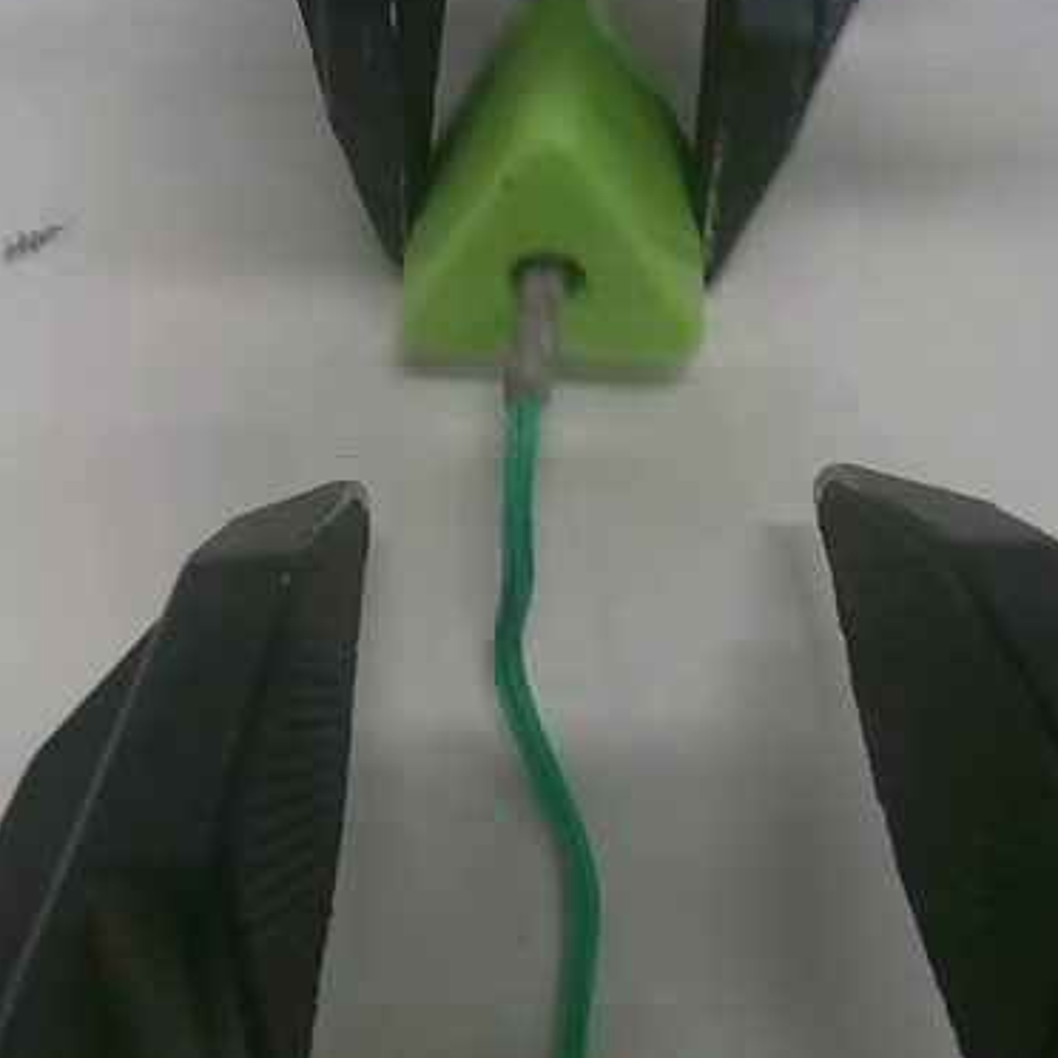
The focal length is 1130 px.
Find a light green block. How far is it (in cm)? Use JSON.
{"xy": [561, 163], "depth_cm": 10.1}
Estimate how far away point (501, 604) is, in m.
0.107
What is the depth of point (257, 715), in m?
0.063
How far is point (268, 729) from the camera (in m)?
0.064
